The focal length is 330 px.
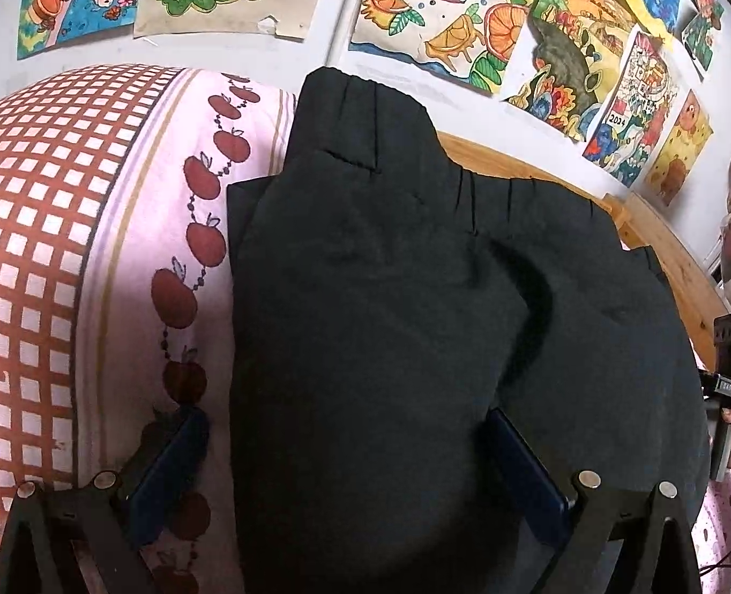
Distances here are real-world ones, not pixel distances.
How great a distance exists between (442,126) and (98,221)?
54.5 cm

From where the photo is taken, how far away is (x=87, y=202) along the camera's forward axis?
0.069 meters

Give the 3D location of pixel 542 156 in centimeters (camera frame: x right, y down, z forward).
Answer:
(36.4, -29.1, 56.9)

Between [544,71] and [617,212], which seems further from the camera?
[617,212]

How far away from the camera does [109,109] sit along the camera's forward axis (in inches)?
3.38

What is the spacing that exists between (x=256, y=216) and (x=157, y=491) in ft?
0.313

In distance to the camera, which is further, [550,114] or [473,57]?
[550,114]

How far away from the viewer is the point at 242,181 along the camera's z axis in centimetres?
12.0

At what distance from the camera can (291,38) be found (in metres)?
0.349

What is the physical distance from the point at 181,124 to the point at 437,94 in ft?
1.547

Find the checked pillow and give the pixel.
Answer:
[4,242]

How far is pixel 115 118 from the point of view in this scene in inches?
3.38

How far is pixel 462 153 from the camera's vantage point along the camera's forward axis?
18.76 inches

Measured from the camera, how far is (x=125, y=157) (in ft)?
0.272

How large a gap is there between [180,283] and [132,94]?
3.77 inches

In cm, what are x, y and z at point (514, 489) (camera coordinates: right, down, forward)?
(4.5, 5.6, 8.0)

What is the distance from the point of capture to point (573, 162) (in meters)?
0.586

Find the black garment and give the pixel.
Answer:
[384,317]

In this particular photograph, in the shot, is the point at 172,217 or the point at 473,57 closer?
the point at 172,217
